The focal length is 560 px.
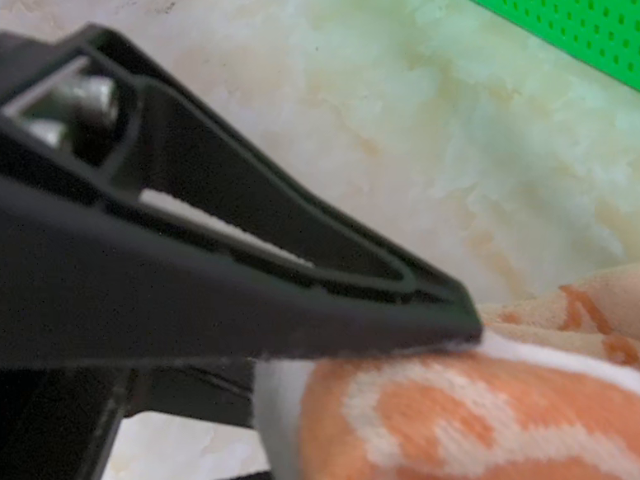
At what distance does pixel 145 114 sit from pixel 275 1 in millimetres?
302

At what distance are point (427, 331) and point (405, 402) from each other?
1.2 centimetres

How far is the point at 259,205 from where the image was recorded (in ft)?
0.334

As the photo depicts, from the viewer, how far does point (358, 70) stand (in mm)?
329

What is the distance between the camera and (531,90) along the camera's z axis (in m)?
0.292

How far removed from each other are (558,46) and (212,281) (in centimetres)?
28.0

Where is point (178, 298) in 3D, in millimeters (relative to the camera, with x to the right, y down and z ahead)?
(-17, 7, 66)

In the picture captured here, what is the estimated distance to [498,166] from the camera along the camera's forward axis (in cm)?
27.3

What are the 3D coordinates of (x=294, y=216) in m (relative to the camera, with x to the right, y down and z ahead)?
(-0.004, -0.003, 0.100)

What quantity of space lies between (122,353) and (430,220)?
21.6 centimetres

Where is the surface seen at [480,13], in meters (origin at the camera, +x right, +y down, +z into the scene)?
(0.090, -0.115, 0.329)

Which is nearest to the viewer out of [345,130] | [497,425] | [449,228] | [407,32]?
[497,425]

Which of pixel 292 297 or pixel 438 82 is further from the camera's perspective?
pixel 438 82

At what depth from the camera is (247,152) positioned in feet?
0.336

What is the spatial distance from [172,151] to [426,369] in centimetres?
5.8

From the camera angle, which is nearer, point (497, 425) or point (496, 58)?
point (497, 425)

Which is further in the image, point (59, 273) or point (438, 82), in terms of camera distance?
point (438, 82)

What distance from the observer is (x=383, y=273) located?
0.097 meters

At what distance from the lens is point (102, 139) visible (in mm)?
92

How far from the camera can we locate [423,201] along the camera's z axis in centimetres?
27.3

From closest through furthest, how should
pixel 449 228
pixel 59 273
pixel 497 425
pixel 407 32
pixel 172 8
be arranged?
pixel 59 273 → pixel 497 425 → pixel 449 228 → pixel 407 32 → pixel 172 8

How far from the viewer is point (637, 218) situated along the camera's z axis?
0.243m
